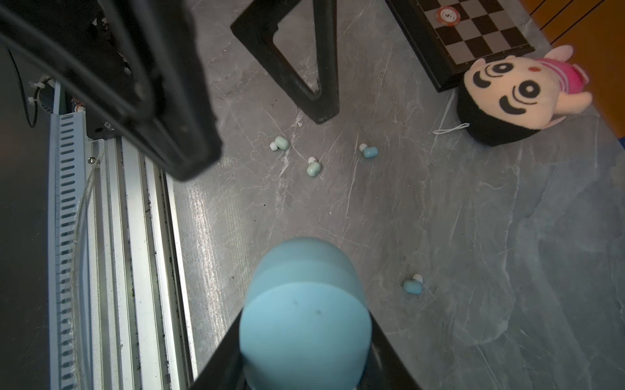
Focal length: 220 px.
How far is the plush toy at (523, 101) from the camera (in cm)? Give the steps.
True size ≈ 10.0 cm
Opposite edges: (514, 57), (531, 135)
Size in pixels = √((531 - 514)² + (135 - 57)²) = 80 px
Distance = focal length × true size / size in pixels = 220 × 10.0 / 80 = 27.5 cm
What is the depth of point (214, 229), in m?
0.291
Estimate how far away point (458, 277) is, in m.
0.290
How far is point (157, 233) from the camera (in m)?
0.289
